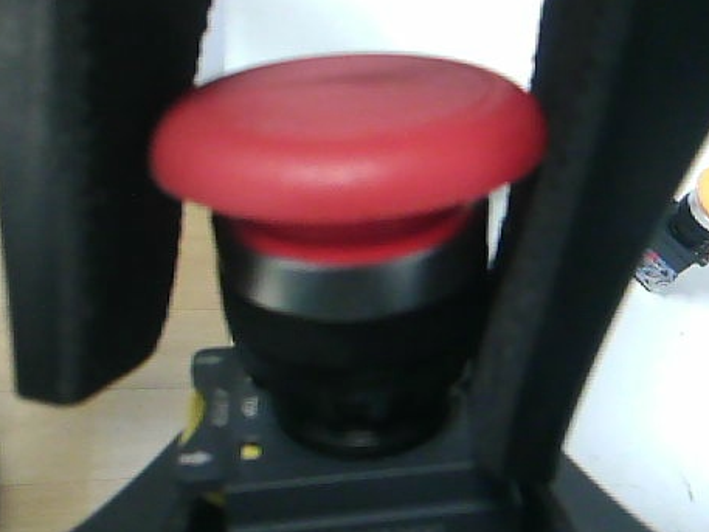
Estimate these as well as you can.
Question: Estimate how far from the lens the cap near <349, 138> is.
Answer: 6.3 centimetres

Question: Estimate how far from the lens the surface at <397, 145> is.
Answer: 6.3 centimetres

Question: Estimate how far from the lens the surface at <470, 0> is.
Answer: 50.8 centimetres

Question: Estimate how far from the lens the surface at <531, 45> is.
Answer: 50.7 centimetres

